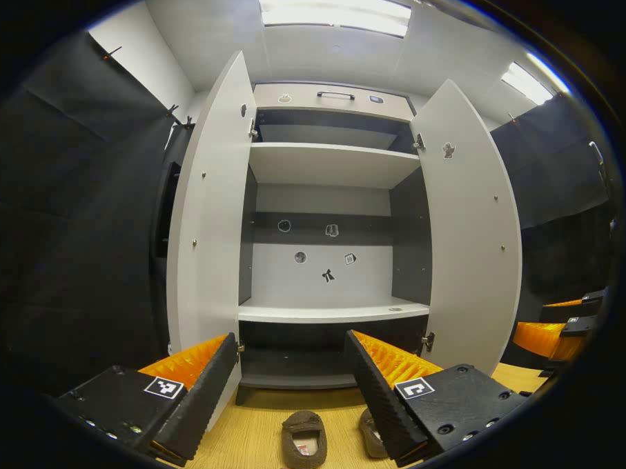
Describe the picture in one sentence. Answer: A fisheye view from between black and orange gripper fingers shows an open white and grey cabinet with stickers on it, a pair of brown shoes on the wooden floor, and black cloth on both sides.
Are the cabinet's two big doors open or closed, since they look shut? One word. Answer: Open
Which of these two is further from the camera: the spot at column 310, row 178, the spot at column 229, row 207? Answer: The spot at column 310, row 178.
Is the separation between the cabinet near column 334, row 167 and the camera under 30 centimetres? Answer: Nope.
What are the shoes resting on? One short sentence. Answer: The shoes are on the wooden floor in front of the cabinet.
